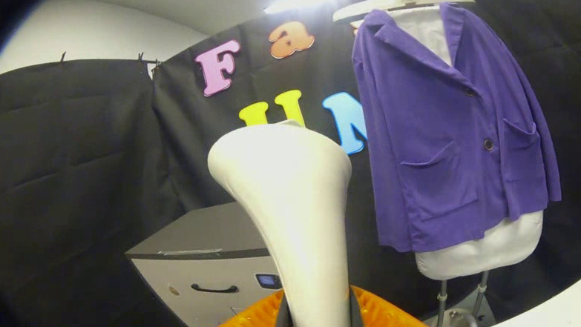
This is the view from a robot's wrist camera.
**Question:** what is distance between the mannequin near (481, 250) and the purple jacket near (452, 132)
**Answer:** 308mm.

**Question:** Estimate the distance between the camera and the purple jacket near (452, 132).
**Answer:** 405mm.

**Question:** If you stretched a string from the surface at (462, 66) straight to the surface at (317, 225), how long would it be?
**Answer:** 502mm.

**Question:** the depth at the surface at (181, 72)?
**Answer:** 1190mm.

